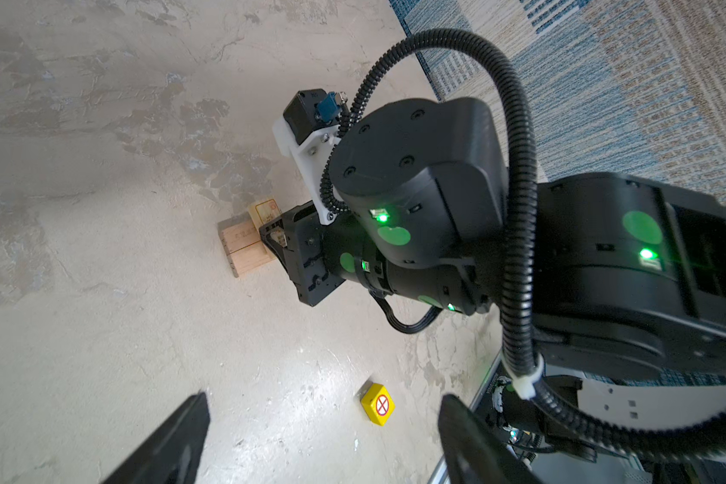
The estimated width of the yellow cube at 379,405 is 1.5 inches.
